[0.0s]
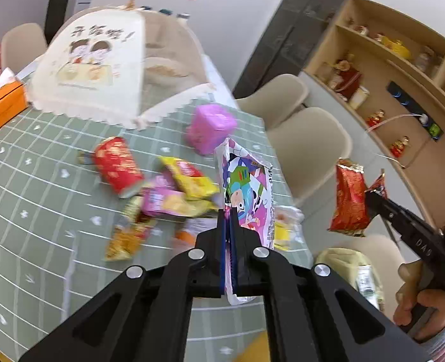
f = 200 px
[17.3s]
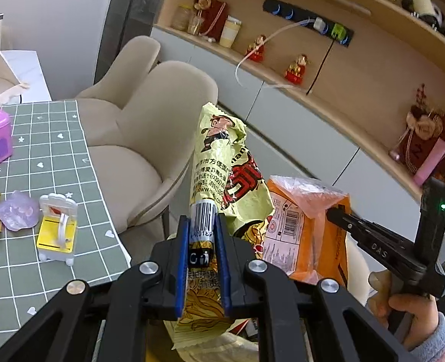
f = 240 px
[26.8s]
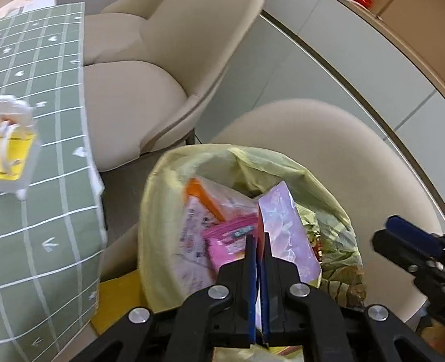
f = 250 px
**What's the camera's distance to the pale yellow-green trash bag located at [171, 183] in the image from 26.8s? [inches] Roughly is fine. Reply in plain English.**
Estimated at 8 in.

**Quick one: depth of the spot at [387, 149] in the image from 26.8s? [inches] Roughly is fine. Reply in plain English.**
10 in or so.

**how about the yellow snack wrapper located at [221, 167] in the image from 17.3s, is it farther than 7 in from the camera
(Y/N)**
N

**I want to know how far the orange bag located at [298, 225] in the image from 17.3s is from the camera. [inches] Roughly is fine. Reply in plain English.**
Its depth is about 11 in.

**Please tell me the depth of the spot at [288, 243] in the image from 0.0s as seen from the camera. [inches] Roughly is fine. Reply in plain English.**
Somewhere near 15 in.

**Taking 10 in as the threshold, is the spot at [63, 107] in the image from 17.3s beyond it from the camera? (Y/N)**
Y

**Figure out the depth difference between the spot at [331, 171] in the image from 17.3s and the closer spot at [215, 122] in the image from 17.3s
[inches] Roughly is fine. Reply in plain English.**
23 in.

